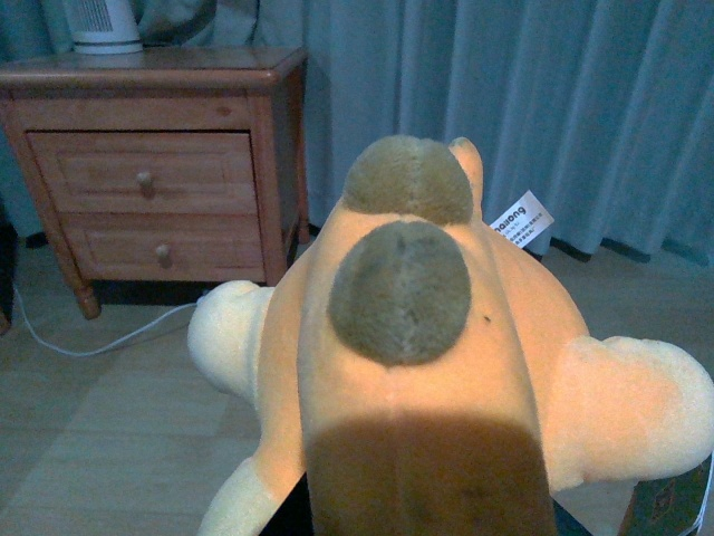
> Depth reading at point x=94, y=236? Reply in plain English.
The estimated depth of point x=94, y=236 from the camera is 832 mm.
> What's the depth of point x=127, y=41 in this frame? Reply in plain English.
In this image, the depth of point x=127, y=41 is roughly 848 mm.
> Estimate how far from the lens the orange-yellow plush animal @ x=447, y=370 is. Reply in plain English.
Measured from the camera, the orange-yellow plush animal @ x=447, y=370 is 68 mm away.
> Need depth of point x=524, y=113 from the camera. Reply in plain English.
The distance between the lens and point x=524, y=113 is 1032 mm.
> How far away from the viewer does point x=609, y=381 sit? Reply in plain English.
Measured from the camera, point x=609, y=381 is 116 mm away.
> How far does the camera sit from point x=597, y=83? Reply in plain English.
Point x=597, y=83 appears at a camera distance of 990 mm.
> Less than 300 mm between the lens and point x=242, y=93? Reply YES or NO.
NO
